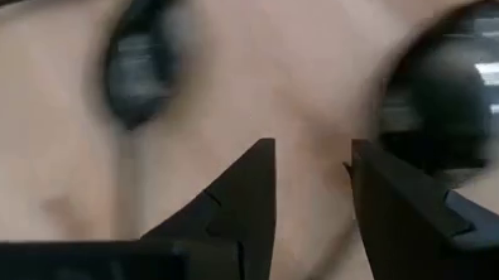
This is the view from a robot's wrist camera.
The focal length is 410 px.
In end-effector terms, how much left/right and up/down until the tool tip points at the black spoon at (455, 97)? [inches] Translate 1.7 inches right and 0.3 inches up.
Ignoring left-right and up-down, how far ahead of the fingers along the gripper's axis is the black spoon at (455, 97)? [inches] The black spoon at (455, 97): 0.9 inches.
